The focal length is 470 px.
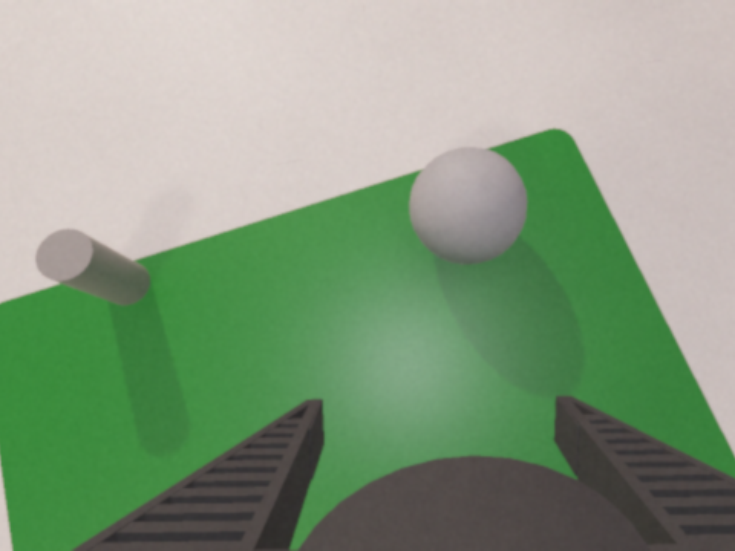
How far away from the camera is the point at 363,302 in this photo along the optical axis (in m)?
0.248

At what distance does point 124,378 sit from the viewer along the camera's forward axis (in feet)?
0.801

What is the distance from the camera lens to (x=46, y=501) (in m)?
0.231

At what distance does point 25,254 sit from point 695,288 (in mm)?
356

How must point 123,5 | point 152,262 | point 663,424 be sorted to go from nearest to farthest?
point 663,424
point 152,262
point 123,5

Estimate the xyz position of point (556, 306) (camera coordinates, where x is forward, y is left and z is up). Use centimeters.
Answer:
(24.2, -10.0, -1.7)

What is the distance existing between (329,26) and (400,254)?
0.153 m

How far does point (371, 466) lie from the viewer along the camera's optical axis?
0.227m

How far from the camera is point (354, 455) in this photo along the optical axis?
22.8 centimetres

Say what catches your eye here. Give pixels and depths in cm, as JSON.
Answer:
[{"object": "cylinder", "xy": [91, 267], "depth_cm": 21.0}, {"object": "ball", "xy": [467, 205], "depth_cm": 20.1}]

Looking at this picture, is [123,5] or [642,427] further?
[123,5]

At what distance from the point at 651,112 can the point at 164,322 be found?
0.978ft

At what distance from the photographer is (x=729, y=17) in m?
0.285

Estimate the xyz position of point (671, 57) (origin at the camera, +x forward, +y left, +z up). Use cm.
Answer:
(27.9, -18.8, 13.5)

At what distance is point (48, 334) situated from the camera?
25.2 cm

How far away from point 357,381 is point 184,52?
221 millimetres

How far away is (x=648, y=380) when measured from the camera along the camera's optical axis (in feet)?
0.753
